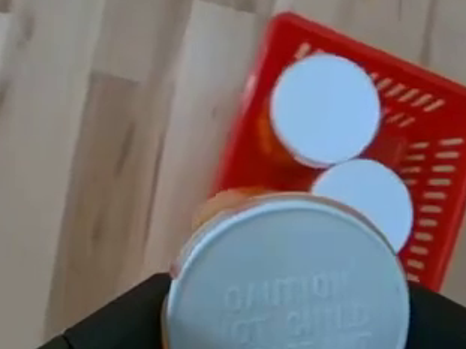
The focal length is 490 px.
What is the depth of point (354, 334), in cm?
9.0
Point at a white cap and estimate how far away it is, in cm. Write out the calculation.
Location: (324, 101)
Endpoints: (307, 57), (342, 161)
Size in the image = √((342 - 307)² + (161 - 57)²) = 110 px
Physical size ≈ 4.4 cm
Distance from the camera = focal length · physical size / size in the image = 490 · 4.4 / 110 = 19.6 cm
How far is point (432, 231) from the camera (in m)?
0.23
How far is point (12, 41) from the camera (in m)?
0.24
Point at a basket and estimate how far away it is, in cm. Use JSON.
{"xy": [438, 114], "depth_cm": 23.1}
